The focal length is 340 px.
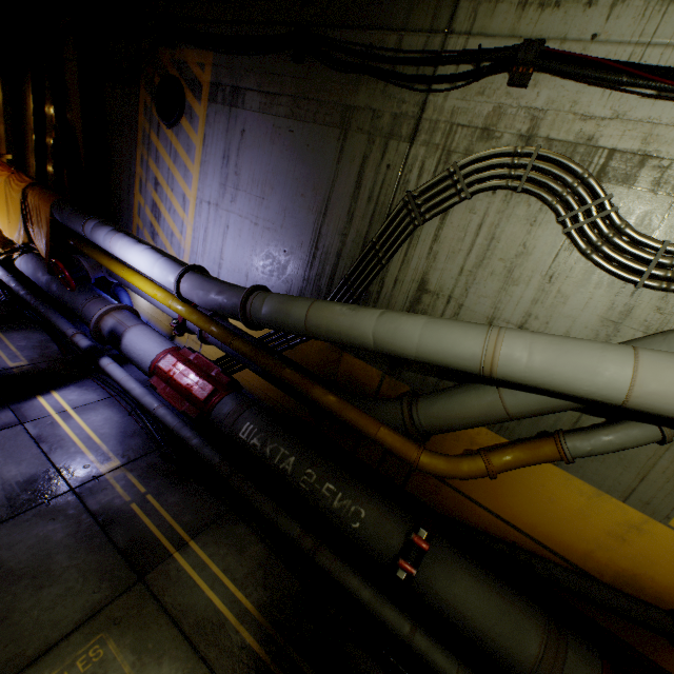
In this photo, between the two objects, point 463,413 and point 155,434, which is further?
point 155,434

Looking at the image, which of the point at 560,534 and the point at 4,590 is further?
the point at 560,534

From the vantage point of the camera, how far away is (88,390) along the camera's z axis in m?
5.69

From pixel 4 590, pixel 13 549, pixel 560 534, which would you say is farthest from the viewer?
pixel 560 534

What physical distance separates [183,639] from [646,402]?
4.42 m

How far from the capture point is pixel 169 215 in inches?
272

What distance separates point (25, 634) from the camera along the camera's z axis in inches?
113

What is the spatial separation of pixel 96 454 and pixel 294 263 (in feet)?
12.8

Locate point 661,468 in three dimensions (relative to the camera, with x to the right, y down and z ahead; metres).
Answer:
(3.32, 1.34, 3.44)

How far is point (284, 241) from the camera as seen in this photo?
5465 mm

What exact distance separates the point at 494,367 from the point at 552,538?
277cm

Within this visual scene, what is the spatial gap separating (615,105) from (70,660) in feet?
22.5

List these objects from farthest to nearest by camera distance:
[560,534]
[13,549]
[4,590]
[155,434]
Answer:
[155,434] → [560,534] → [13,549] → [4,590]

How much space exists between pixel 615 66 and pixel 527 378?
9.60 ft

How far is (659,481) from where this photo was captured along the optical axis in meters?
3.47

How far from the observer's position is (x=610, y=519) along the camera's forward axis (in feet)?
12.3

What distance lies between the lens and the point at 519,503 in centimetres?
425

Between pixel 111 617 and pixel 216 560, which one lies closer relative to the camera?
pixel 111 617

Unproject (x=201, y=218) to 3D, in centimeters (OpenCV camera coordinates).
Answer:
(-257, -225, 641)

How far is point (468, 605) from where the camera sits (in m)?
3.53

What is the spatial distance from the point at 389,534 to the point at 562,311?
320 centimetres

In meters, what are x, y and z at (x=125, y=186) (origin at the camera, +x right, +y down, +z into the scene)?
(-4.72, -3.36, 7.54)

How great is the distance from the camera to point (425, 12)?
3828 mm
